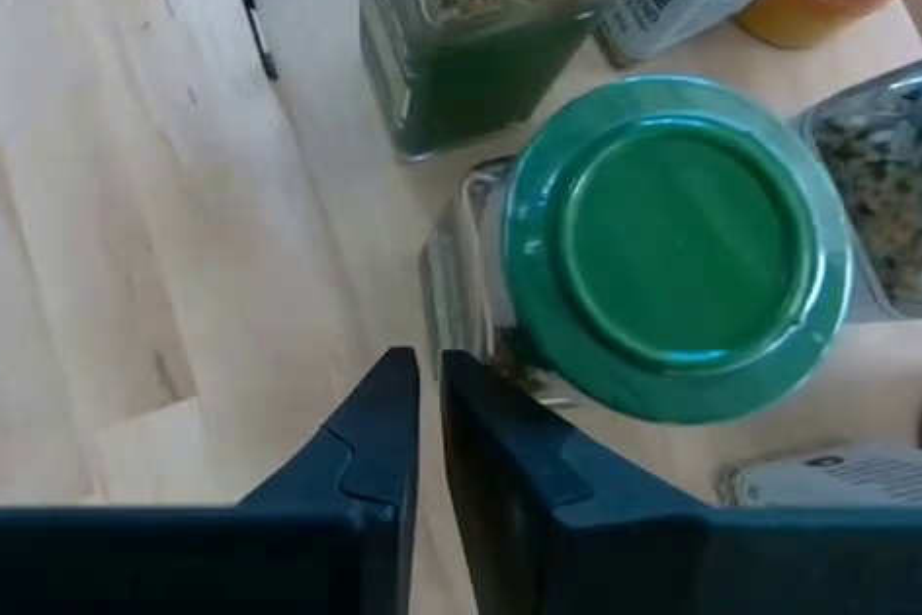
Question: In this image, is the green cap near <678, 235> narrower than 2 centimetres?
Answer: no

Question: How far is the green-capped spice jar near <479, 20> away from the green cap near <678, 235>?
Answer: 5.5 centimetres

Question: Work out how far the green cap near <678, 235> is from the camera's viewpoint.
Answer: 7.7 centimetres

